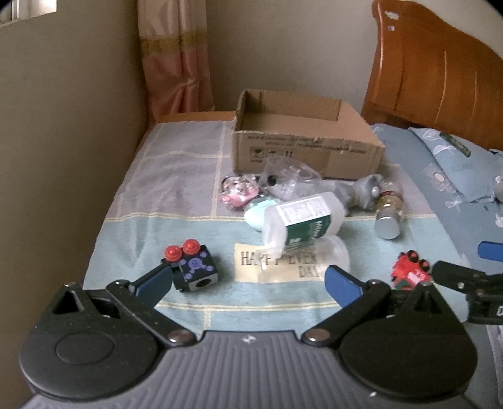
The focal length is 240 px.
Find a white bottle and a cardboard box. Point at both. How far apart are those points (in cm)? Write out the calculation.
White bottle: at (292, 223), depth ≈ 22.9 cm
Cardboard box: at (345, 142), depth ≈ 32.5 cm
Difference across the image ≈ 15.5 cm
Depth difference = 32.5 − 22.9 = 9.6 cm
Straight-line distance = √(difference across the image² + depth difference²) = √(15.5² + 9.6²) = 18.2 cm
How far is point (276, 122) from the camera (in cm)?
50.2
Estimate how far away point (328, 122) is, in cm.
53.1
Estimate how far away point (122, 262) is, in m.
0.249
